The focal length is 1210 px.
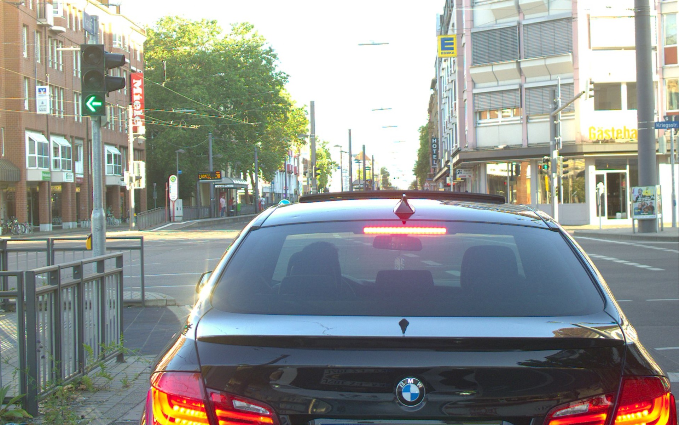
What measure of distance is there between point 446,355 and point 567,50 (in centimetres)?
5511

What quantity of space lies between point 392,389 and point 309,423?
0.27 meters

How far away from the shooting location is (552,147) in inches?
2248

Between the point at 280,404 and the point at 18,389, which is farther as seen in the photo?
the point at 18,389

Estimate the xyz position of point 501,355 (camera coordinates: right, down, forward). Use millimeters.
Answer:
(455, 405, 3360)

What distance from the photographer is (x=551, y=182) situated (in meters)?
59.0

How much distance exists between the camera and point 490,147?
60681mm

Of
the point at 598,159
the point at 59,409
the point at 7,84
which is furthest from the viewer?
the point at 7,84

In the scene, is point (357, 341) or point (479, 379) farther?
point (357, 341)

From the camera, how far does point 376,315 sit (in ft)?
13.2

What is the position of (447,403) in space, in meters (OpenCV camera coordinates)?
(0.31, 0.54, 3.36)

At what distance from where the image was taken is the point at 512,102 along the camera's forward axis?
59.5m

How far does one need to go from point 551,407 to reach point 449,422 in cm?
30

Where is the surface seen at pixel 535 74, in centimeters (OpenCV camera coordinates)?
(956, -637, 5831)

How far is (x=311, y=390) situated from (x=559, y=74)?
55.4 meters

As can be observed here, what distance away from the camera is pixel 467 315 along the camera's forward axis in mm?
4182

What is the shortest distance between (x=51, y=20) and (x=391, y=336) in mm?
78802

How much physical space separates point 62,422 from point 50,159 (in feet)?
234

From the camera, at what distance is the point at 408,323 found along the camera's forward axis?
3.86 metres

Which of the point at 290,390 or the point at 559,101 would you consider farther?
the point at 559,101

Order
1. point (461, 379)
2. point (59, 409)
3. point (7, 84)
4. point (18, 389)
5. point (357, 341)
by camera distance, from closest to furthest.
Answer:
point (461, 379), point (357, 341), point (59, 409), point (18, 389), point (7, 84)

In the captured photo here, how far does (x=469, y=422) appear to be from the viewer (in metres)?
3.30

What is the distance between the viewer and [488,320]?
411cm
